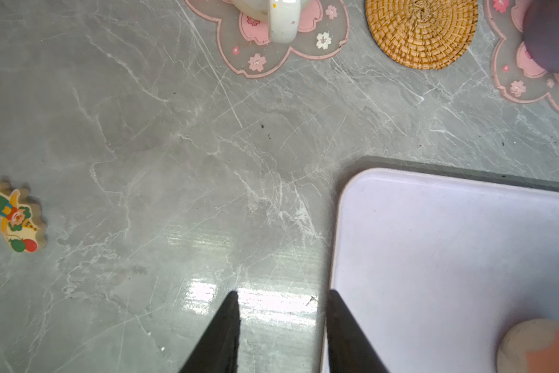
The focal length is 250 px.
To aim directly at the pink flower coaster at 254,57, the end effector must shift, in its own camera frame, up.
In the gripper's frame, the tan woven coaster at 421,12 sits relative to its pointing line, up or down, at one hundred four millimetres up.
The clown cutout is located two hundred twenty-five millimetres from the end effector's fingertips.
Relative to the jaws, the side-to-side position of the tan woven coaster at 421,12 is one hundred twenty-seven millimetres right.
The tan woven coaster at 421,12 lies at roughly two hundred twenty-seven millimetres from the camera.
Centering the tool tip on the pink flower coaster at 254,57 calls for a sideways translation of twenty-seven millimetres left.
